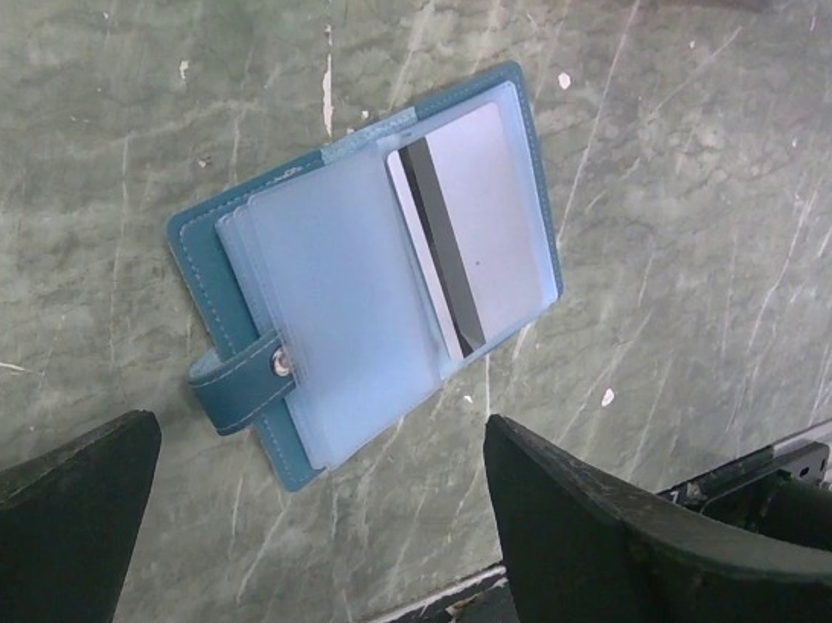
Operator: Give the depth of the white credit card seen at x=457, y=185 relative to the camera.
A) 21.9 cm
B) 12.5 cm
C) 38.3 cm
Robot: A
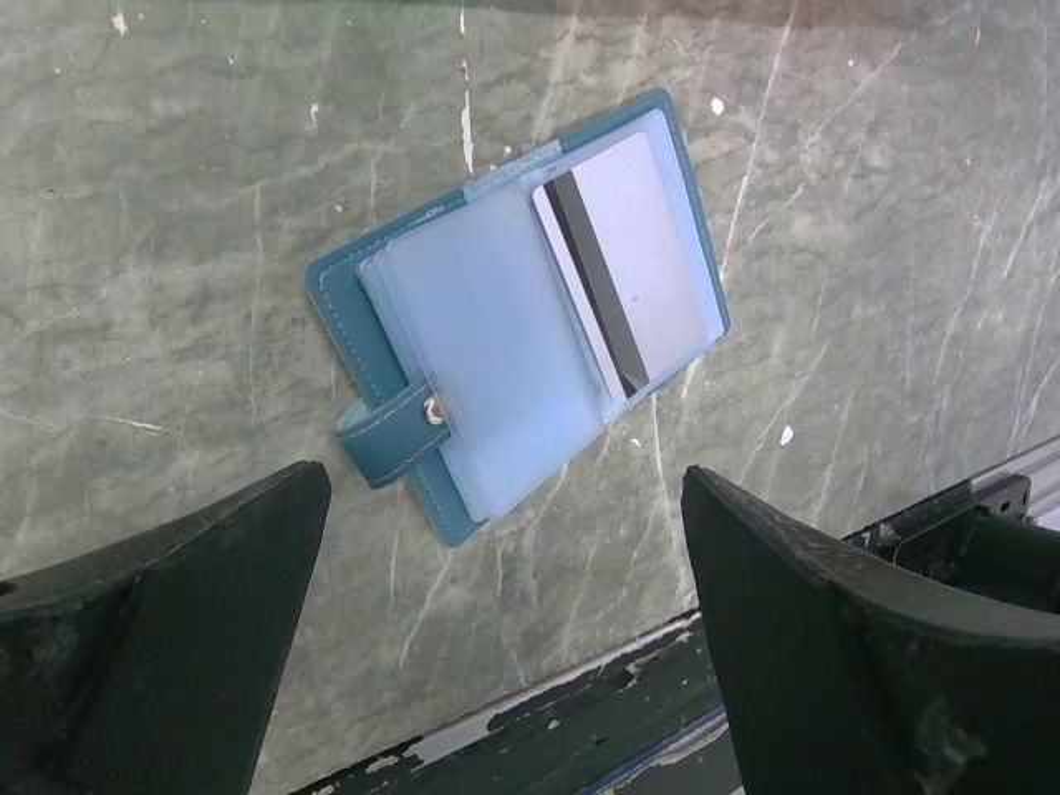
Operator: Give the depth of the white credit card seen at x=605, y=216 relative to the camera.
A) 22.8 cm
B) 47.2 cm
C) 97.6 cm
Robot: A
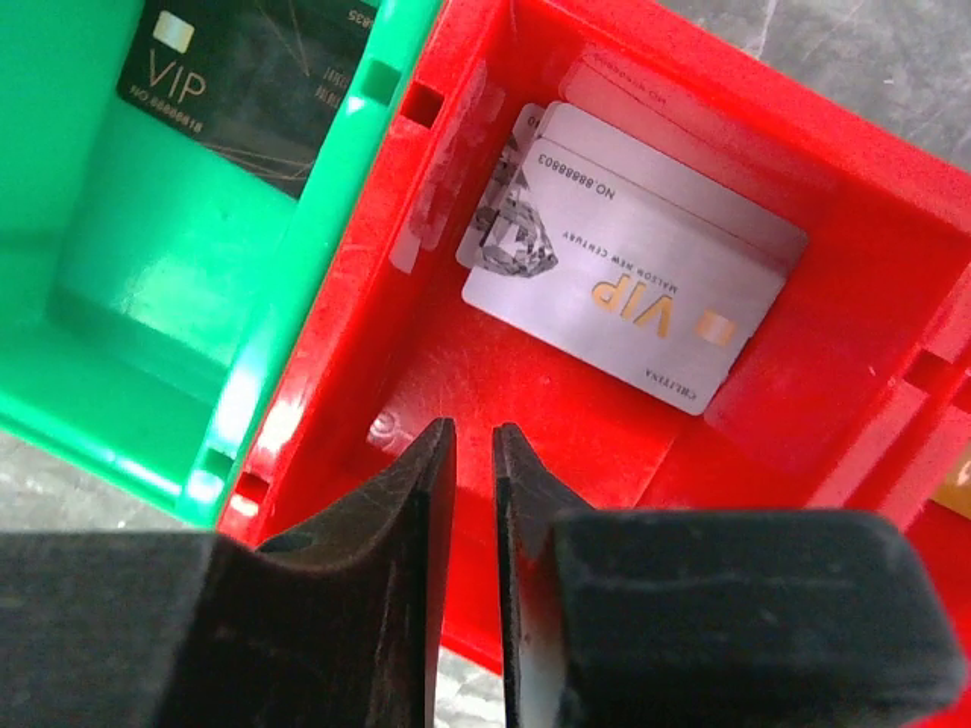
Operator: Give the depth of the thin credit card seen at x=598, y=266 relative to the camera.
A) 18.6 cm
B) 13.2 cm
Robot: A
